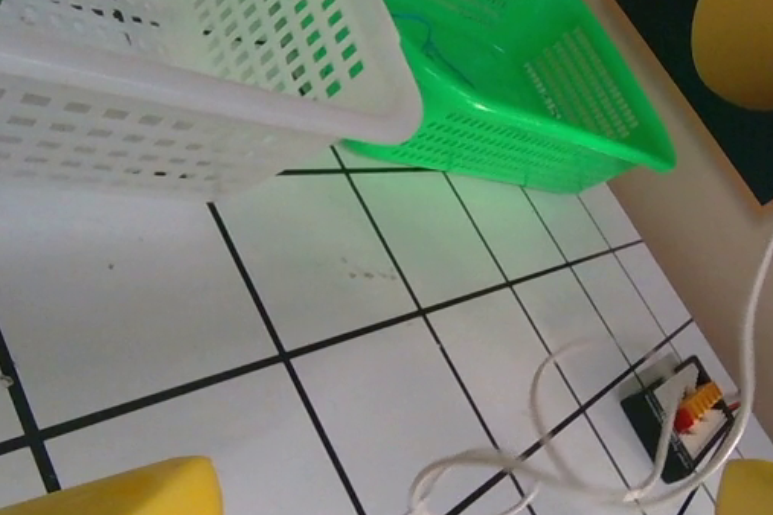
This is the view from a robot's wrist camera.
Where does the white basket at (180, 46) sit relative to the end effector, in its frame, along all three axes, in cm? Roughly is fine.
I'd say 15 cm left, 4 cm up and 27 cm forward.
